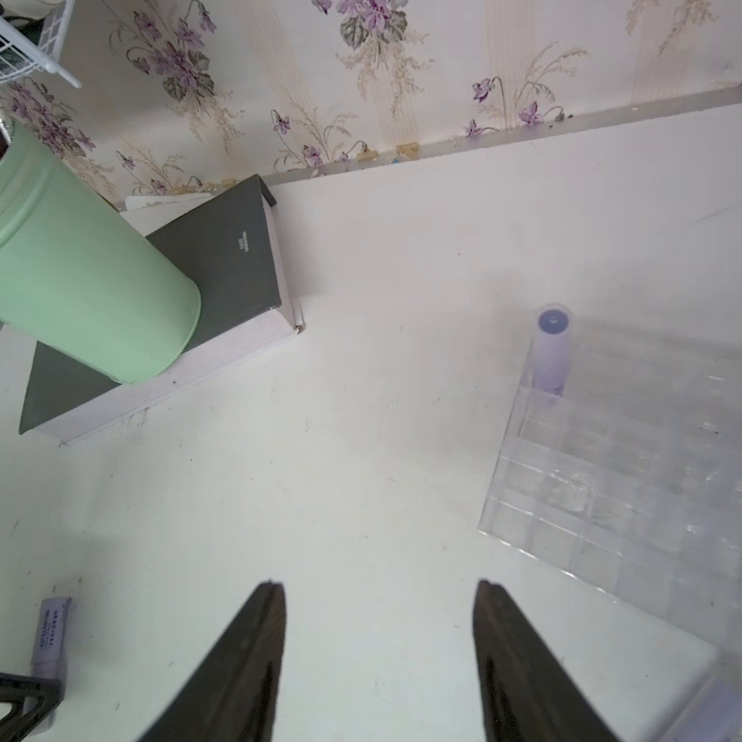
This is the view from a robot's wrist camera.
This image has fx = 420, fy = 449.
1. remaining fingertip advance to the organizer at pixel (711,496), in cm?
About 11.5 cm
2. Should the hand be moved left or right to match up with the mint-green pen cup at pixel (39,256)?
Left
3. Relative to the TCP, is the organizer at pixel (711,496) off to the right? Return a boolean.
True
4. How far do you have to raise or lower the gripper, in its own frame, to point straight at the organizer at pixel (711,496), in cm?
7.3 cm down
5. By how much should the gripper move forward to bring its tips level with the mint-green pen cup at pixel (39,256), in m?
About 0.187 m
